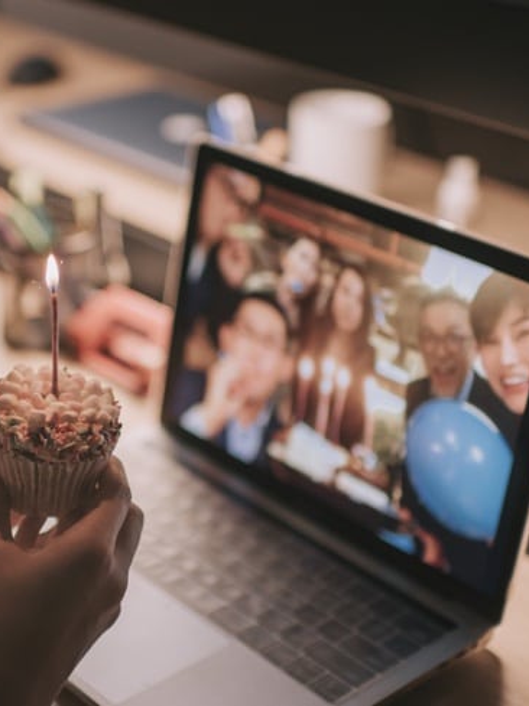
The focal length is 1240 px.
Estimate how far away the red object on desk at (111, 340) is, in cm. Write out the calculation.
Opposite edges: (65, 321), (162, 379)
True size ≈ 12.9 cm
Size in pixels = sqrt((162 - 65)^2 + (379 - 321)^2) = 113 px
Depth = focal length * true size / size in pixels = 1240 * 12.9 / 113 = 141.6 cm
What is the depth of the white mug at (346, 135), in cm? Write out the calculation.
Opposite edges: (339, 88), (340, 188)
True size ≈ 13.7 cm
Size in pixels = sqrt((340 - 339)^2 + (188 - 88)^2) = 100 px
Depth = focal length * true size / size in pixels = 1240 * 13.7 / 100 = 169.9 cm
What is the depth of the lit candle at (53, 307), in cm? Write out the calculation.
Opposite edges: (51, 253), (51, 394)
True size ≈ 9.9 cm
Size in pixels = 394 - 253 = 141 px
Depth = focal length * true size / size in pixels = 1240 * 9.9 / 141 = 87.1 cm
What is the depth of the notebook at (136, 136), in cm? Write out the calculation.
Opposite edges: (24, 116), (194, 151)
True size ≈ 28.0 cm
Size in pixels = sqrt((194 - 24)^2 + (151 - 116)^2) = 174 px
Depth = focal length * true size / size in pixels = 1240 * 28.0 / 174 = 199.5 cm
